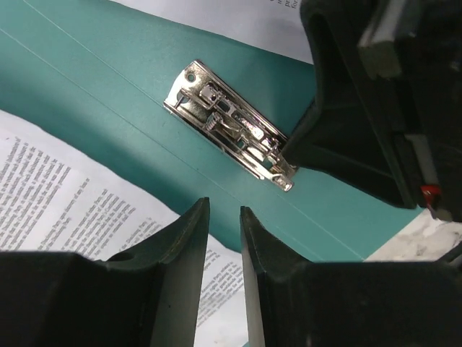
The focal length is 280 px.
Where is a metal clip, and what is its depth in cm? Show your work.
Location: (201, 99)
Opposite edges: (176, 78), (291, 177)
Size in the image = √((291 - 176)² + (177 - 78)²) = 152 px
Physical size ≈ 9.7 cm
Depth = focal length · physical size / size in the image = 280 · 9.7 / 152 = 17.9 cm
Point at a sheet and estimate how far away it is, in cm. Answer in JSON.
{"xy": [265, 24], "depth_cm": 15.6}
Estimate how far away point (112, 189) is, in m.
0.189
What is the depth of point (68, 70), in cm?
16.0
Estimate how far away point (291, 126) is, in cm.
18.1
